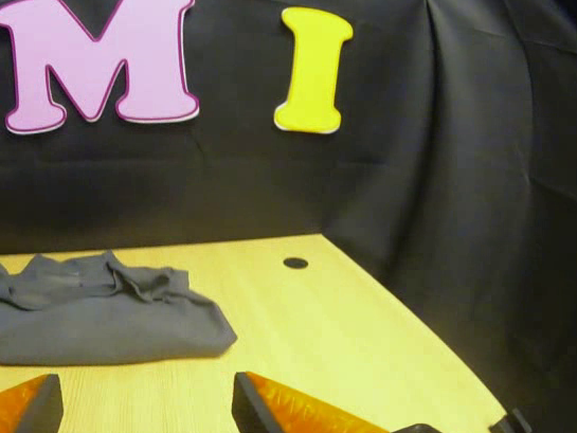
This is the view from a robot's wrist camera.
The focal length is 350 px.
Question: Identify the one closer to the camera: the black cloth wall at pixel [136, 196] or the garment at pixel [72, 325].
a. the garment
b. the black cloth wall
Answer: a.

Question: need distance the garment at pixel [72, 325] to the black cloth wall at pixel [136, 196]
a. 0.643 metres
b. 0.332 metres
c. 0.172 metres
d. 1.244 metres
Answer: b.

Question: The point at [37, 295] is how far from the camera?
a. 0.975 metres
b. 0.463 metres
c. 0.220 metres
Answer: b.

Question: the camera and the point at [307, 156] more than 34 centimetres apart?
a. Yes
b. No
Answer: a.

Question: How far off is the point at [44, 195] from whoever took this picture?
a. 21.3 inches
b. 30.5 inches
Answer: a.

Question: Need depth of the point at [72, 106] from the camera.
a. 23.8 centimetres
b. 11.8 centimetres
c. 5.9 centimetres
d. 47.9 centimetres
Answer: d.

